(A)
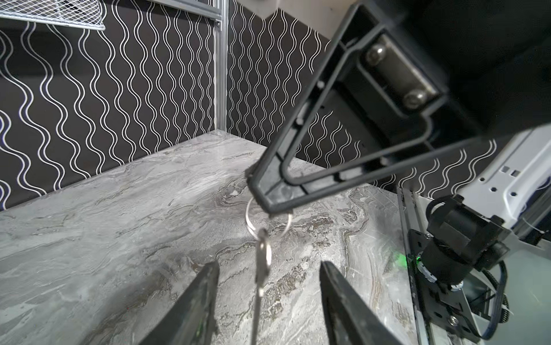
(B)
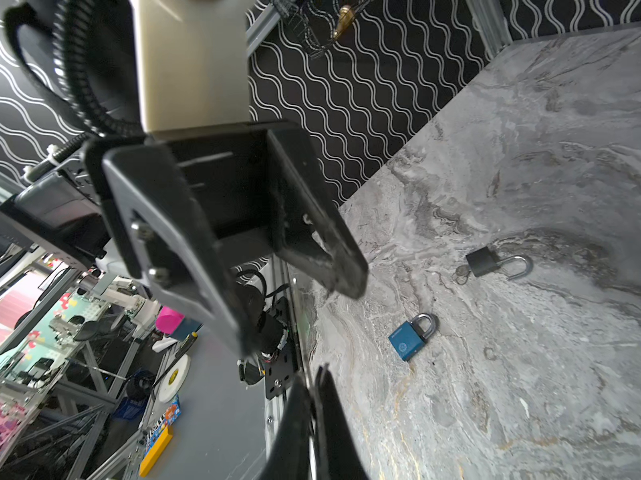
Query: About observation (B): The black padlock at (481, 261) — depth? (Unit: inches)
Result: 13.8 inches
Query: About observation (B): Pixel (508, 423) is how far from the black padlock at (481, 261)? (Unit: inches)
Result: 6.5 inches
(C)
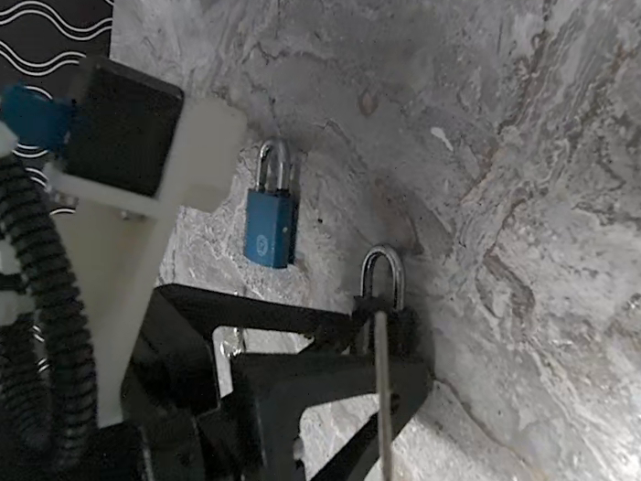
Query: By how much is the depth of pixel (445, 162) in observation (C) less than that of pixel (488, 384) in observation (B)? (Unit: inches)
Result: 2.3 inches
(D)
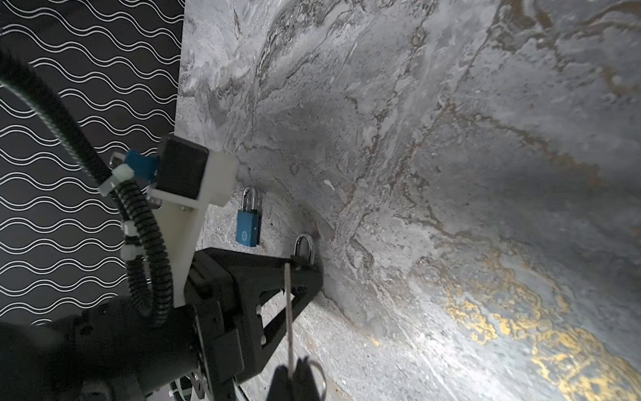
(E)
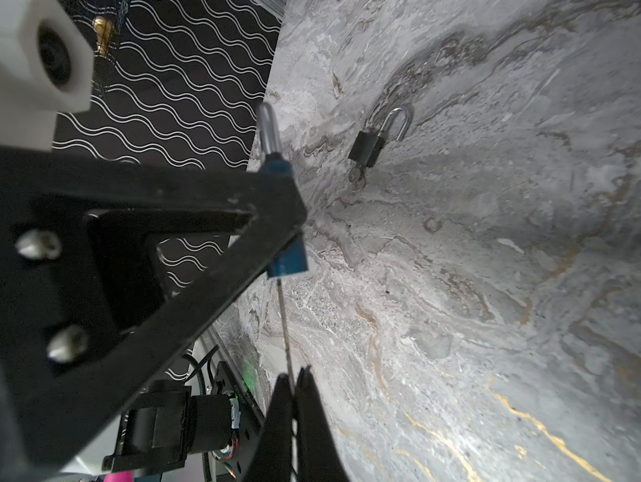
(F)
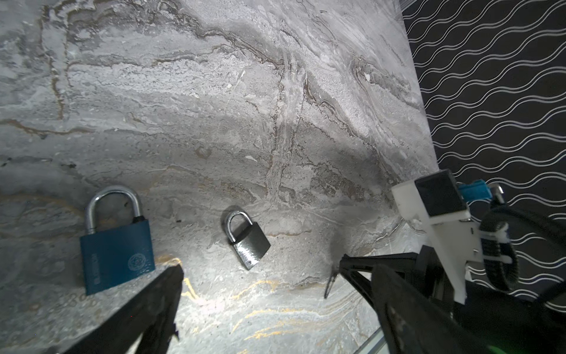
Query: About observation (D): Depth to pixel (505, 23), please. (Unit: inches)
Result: 6.0 inches
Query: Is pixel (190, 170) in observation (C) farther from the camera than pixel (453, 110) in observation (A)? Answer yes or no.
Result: Yes
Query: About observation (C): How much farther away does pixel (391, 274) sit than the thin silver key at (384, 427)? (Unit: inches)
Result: 2.0 inches
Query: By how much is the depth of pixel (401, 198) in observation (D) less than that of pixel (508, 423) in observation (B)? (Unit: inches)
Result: 2.7 inches
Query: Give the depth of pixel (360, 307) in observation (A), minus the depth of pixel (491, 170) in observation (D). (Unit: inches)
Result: -3.4 inches
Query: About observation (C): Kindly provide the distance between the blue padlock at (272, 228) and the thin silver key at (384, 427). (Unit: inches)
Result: 5.4 inches
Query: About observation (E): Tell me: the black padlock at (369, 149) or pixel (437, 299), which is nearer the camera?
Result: Pixel (437, 299)
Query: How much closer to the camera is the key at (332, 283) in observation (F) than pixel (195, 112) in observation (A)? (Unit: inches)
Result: 19.5 inches
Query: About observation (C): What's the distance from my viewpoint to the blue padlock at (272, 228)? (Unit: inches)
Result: 12.4 inches
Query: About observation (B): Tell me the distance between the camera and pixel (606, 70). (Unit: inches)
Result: 15.7 inches
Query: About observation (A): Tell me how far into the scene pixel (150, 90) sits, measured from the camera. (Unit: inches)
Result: 23.0 inches
